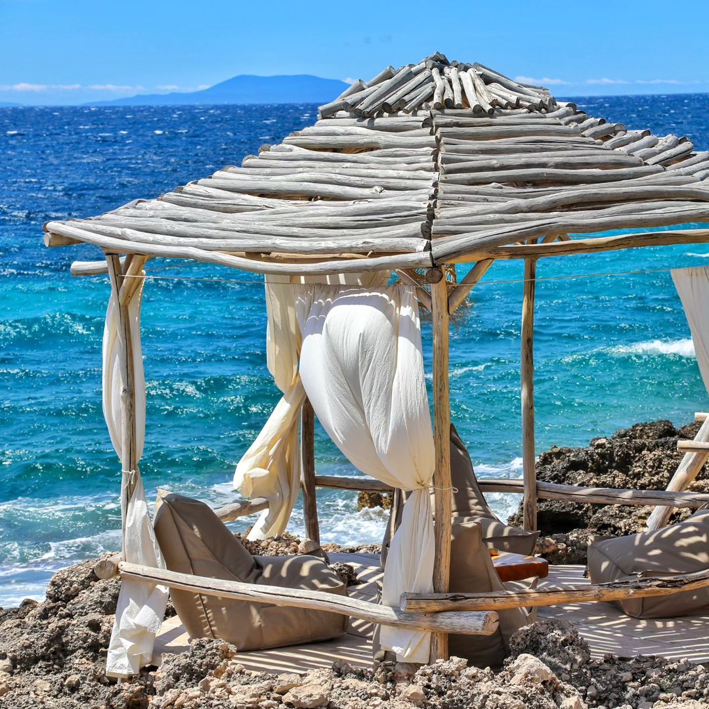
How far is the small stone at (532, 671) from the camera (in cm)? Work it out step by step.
Endpoints: (510, 678), (555, 678)
Actual span ≈ 19.6 cm
Span in the image = 555 − 510 = 45 px
Focal length ≈ 1930 px
Depth = focal length × actual span ÷ span in the image = 1930 × 19.6 ÷ 45 = 840.6 cm
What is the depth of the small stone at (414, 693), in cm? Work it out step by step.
Endpoints: (399, 696), (425, 696)
Actual span ≈ 11.7 cm
Span in the image = 425 − 399 = 26 px
Depth = focal length × actual span ÷ span in the image = 1930 × 11.7 ÷ 26 = 868.5 cm
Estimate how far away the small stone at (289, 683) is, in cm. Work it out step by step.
Endpoints: (273, 690), (300, 675)
Actual span ≈ 14.0 cm
Span in the image = √((300 − 273)² + (690 − 675)²) = 31 px
Depth = focal length × actual span ÷ span in the image = 1930 × 14.0 ÷ 31 = 871.6 cm
